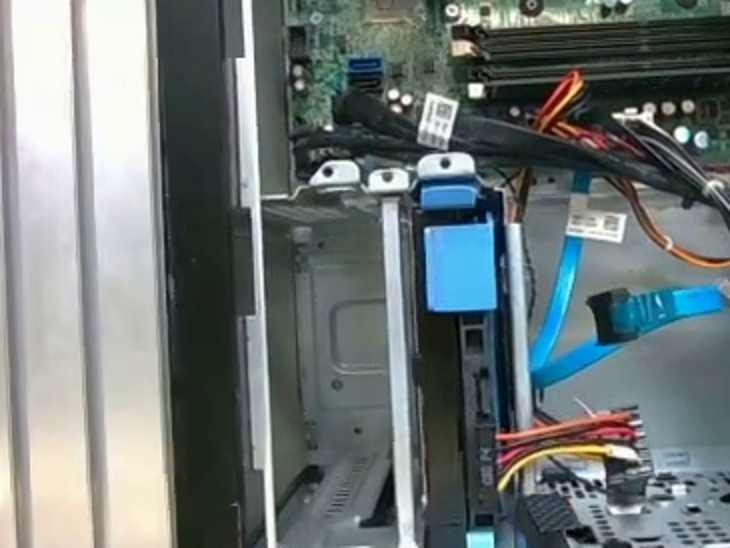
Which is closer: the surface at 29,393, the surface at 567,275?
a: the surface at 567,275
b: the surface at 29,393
a
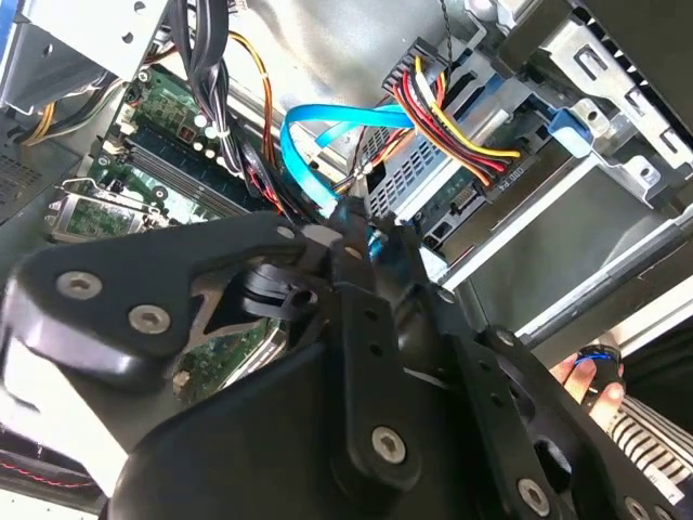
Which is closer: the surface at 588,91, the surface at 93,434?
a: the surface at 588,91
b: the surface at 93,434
b
